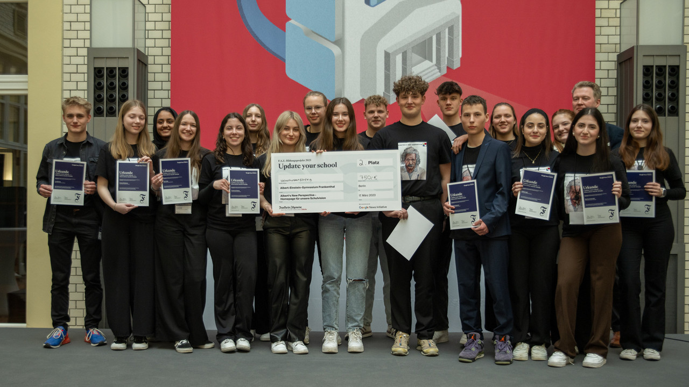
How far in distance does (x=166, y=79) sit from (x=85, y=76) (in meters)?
0.82

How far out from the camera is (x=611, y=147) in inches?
167

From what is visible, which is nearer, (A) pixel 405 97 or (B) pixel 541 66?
(A) pixel 405 97

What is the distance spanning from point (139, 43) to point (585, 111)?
4.38 meters

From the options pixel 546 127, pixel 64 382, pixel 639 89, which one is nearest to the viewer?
pixel 64 382

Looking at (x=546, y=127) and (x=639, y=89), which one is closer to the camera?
(x=546, y=127)

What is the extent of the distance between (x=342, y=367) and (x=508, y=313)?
126 centimetres

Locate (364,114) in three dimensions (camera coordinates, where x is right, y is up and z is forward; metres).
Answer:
(0.19, 0.75, 4.84)

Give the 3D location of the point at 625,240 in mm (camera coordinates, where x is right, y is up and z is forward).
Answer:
(2128, -356, 3885)

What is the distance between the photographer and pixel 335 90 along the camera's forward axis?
5.38m

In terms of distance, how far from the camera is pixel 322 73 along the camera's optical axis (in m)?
5.38

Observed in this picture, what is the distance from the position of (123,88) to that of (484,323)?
430 centimetres

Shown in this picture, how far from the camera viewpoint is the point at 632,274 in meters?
3.85

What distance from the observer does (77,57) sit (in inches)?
215

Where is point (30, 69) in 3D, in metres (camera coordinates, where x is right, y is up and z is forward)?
(-3.31, 1.31, 5.41)

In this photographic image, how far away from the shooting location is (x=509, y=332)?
3.70 metres

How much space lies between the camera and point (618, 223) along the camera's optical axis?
3.59 metres

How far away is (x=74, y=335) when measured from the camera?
4.68 meters

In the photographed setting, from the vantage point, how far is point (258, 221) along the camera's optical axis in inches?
178

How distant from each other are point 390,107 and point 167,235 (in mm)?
2646

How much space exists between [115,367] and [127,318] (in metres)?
0.63

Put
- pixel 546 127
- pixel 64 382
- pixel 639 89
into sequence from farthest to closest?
pixel 639 89, pixel 546 127, pixel 64 382

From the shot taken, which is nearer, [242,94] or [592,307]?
[592,307]
